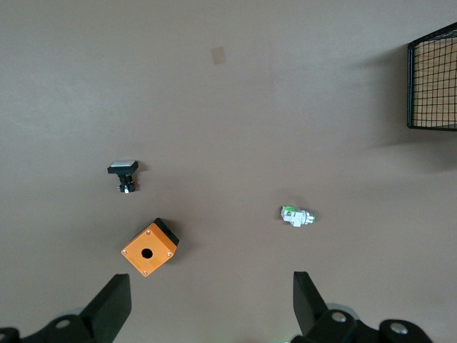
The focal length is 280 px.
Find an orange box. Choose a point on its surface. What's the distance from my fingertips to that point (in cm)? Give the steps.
Where the fingertips would meet: at (213, 279), depth ~ 16.4 cm
Orange box: at (154, 246), depth ~ 52.6 cm
Ahead = object depth - fingertip depth = 52.6 - 16.4 = 36.2 cm
Right of the fingertips ~ -13.5 cm
Down from the fingertips ~ 7.4 cm
Distance = sqrt(ahead**2 + right**2 + down**2) = sqrt(36.2**2 + (-13.5)**2 + 7.4**2) = 39.3 cm
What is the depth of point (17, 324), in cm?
64.7
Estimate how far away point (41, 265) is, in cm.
61.3
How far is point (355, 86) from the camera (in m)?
0.523
